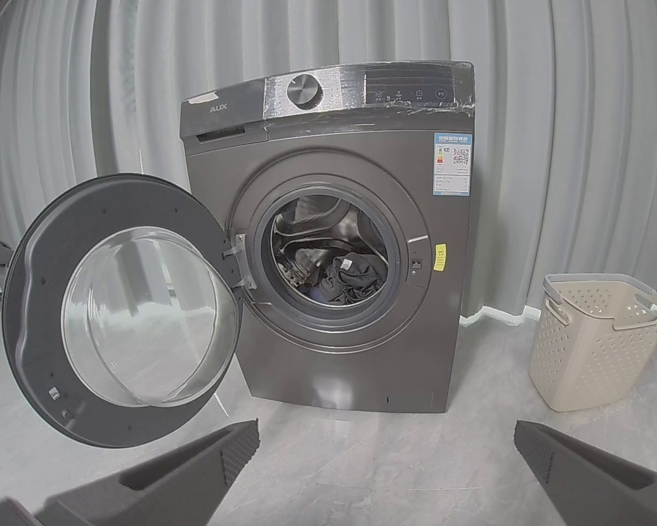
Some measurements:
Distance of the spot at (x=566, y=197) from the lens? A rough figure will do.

Close to 33 inches.

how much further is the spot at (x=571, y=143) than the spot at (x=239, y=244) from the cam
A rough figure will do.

by 5 inches

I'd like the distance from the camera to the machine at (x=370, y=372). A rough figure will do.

About 26 inches.

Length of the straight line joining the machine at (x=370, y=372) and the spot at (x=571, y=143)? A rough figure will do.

43 inches

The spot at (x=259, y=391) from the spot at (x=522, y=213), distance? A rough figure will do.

The distance is about 46 inches.

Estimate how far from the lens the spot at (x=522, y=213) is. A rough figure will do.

Estimated at 36 inches.

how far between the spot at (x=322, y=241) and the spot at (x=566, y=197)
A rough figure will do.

That's roughly 38 inches.

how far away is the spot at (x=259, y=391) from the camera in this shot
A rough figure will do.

31 inches.

